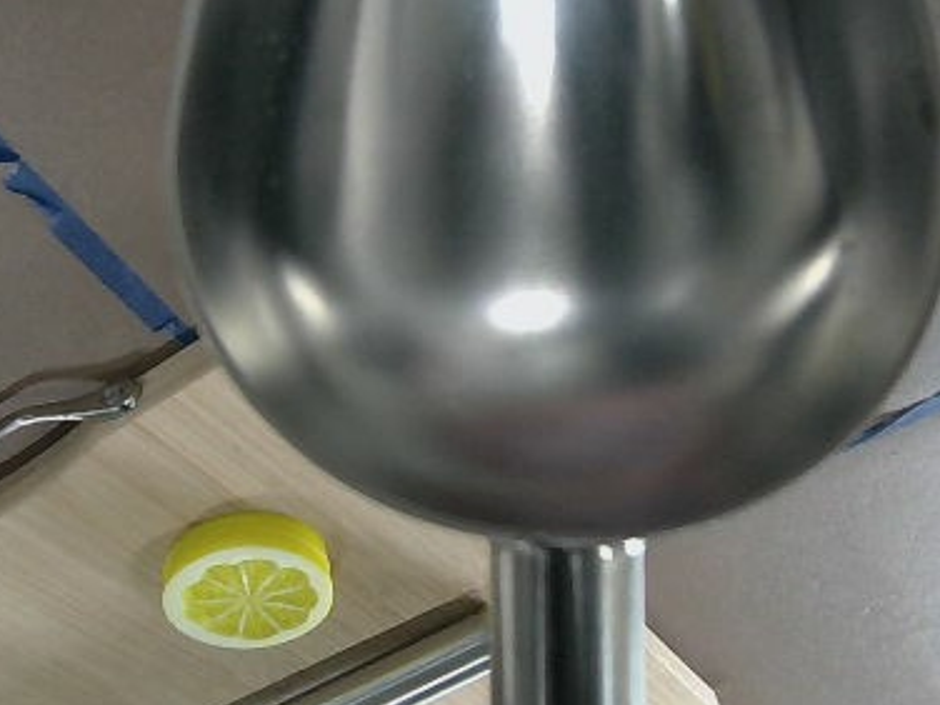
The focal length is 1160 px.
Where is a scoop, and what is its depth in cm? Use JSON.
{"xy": [566, 146], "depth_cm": 9.1}
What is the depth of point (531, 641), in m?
0.11
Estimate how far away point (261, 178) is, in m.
0.10
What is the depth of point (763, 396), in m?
0.10
